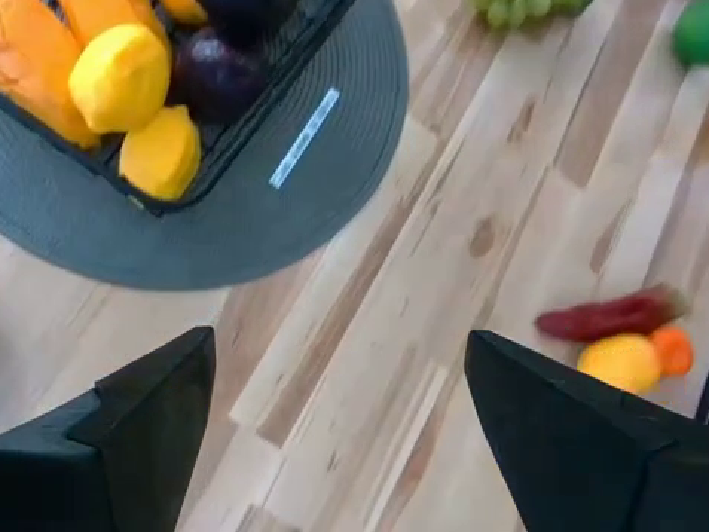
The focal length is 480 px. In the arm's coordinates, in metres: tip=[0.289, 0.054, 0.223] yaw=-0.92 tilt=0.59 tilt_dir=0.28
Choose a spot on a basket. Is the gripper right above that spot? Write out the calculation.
Basket: pixel (300, 46)
Going straight down, the gripper lands at: (243, 362)
Offset right in the image ≈ 0.038 m
Offset up in the image ≈ 0.249 m
Image right, in the arm's axes = (cos(yaw), sin(yaw)) = (cos(-0.92), sin(-0.92)) = (0.606, -0.796)
Image up, in the arm's axes = (-sin(yaw), cos(yaw)) = (0.796, 0.606)
Move = offset right * image right + offset up * image up = 0.038 * (0.606, -0.796) + 0.249 * (0.796, 0.606) = (0.221, 0.121) m
Goal = tip + move = (0.289, 0.054) + (0.221, 0.121) = (0.510, 0.175) m
Length of the move = sqrt(0.221^2 + 0.121^2) = 0.252 m
Lined up (within 0.02 m)? 0.252 >= 0.02, so no
